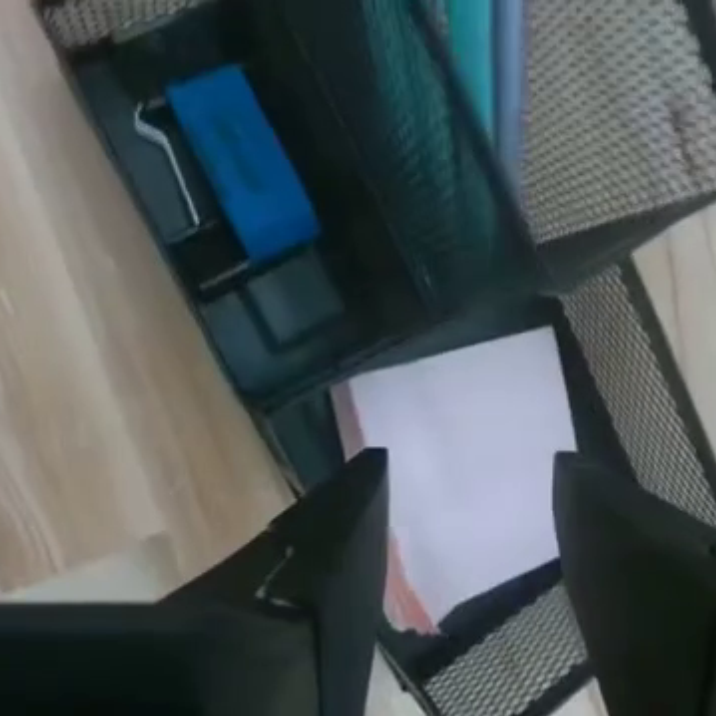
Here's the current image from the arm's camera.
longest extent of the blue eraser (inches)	2
